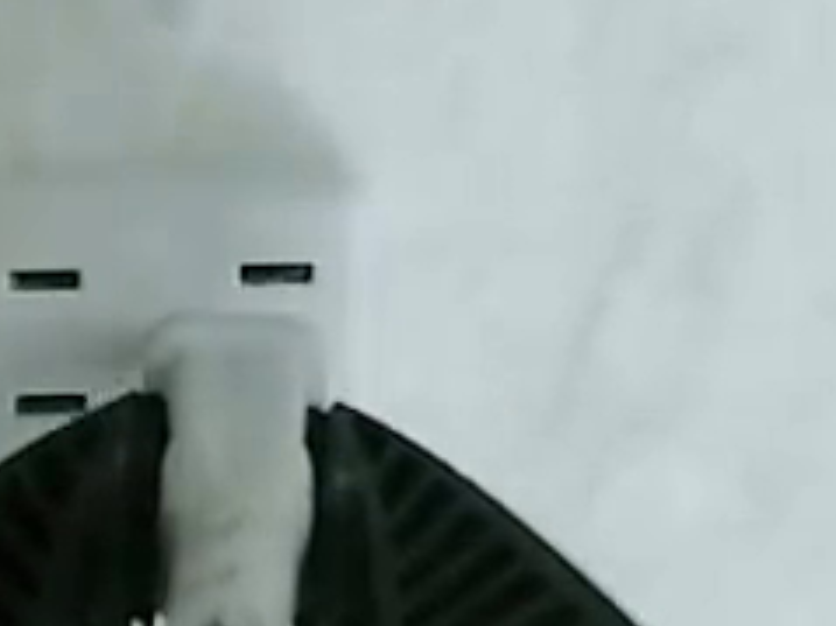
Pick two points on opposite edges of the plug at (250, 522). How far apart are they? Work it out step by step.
Actual span ≈ 1.2 cm
Endpoints: (159, 522), (313, 522)
Span in pixels = 313 - 159 = 154 px
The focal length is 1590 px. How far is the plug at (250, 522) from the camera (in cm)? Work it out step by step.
Distance from the camera = focal length · actual span / span in pixels = 1590 · 1.2 / 154 = 12.4 cm
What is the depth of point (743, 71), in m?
0.162
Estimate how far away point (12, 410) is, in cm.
16.8
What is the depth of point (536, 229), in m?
0.166
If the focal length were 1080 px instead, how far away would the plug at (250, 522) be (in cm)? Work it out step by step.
Distance from the camera = focal length · actual span / span in pixels = 1080 · 1.2 / 154 = 8.4 cm
